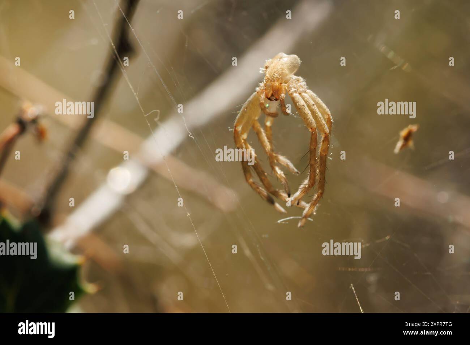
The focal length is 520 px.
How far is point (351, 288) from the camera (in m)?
0.053
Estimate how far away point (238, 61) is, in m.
0.058
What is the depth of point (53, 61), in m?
0.065
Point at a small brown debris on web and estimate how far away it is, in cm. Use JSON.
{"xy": [406, 138], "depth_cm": 4.9}
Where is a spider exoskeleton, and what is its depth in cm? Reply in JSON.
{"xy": [308, 114], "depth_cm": 4.1}
